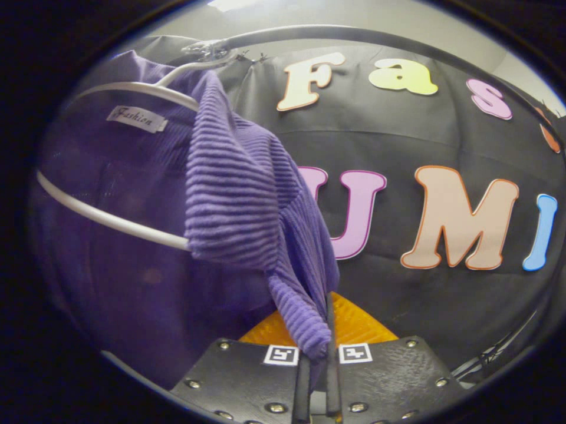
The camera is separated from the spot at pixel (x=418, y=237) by 35.9 centimetres.
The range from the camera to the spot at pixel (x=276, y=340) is 7.6 centimetres.
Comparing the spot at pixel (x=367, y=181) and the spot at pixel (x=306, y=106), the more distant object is the spot at pixel (x=306, y=106).
